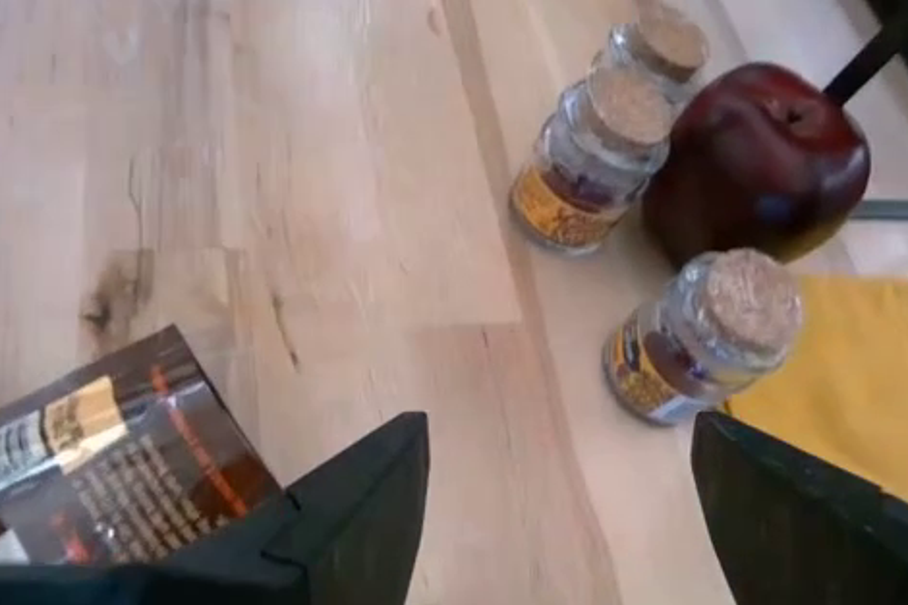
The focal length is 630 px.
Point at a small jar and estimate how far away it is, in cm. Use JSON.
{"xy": [704, 341], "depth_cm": 17.6}
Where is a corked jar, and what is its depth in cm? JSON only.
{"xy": [655, 43], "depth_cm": 21.4}
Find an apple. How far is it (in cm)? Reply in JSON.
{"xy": [760, 184], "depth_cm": 19.6}
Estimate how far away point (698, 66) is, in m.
0.216
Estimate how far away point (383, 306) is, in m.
0.202
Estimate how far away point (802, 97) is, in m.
0.202
